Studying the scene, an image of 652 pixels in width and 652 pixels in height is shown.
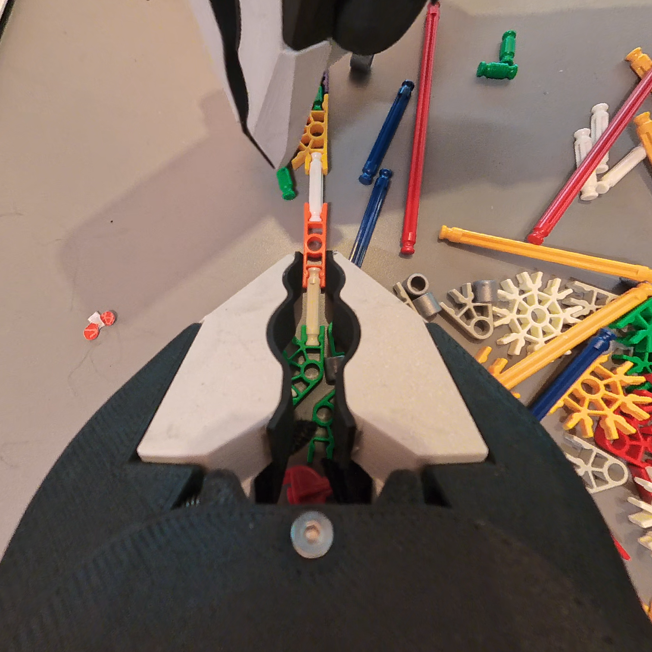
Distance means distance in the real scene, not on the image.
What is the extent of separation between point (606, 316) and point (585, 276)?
22 mm

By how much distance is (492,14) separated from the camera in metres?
0.164

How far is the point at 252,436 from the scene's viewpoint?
0.226ft

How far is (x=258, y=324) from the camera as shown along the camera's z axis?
0.309 ft

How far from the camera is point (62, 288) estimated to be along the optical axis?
0.147 metres

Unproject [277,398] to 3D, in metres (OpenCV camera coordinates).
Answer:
(-0.011, 0.015, 0.075)

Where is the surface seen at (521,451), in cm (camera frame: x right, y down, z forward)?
(3.6, 2.2, 6.7)

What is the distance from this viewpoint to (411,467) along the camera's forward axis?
0.066m

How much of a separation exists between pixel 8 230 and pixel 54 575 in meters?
0.162

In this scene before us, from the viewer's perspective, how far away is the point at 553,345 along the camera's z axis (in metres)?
0.142

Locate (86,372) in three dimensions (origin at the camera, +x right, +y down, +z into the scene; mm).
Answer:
(-101, 18, 145)

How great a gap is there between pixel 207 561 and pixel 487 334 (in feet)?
0.430

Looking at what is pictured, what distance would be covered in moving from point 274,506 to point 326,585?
0.040 ft

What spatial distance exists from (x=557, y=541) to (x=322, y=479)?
0.317 feet

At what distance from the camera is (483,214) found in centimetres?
15.7

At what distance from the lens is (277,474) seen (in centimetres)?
14.3

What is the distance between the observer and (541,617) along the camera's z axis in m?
0.046
